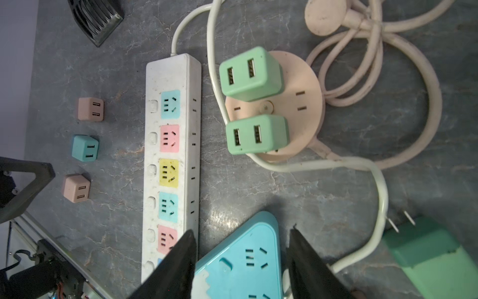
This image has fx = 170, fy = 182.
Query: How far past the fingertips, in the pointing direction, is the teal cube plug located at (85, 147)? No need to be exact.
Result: 0.22 meters
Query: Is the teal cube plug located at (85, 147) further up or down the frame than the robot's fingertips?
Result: up
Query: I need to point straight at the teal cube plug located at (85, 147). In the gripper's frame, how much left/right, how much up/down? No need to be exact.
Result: 0.29 meters to the left, then 0.06 meters down
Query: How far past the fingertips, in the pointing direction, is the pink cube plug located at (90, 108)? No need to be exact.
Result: 0.24 meters
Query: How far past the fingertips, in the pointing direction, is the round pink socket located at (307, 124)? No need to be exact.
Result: 0.08 meters
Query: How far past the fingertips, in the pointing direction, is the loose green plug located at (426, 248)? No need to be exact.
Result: 0.02 meters
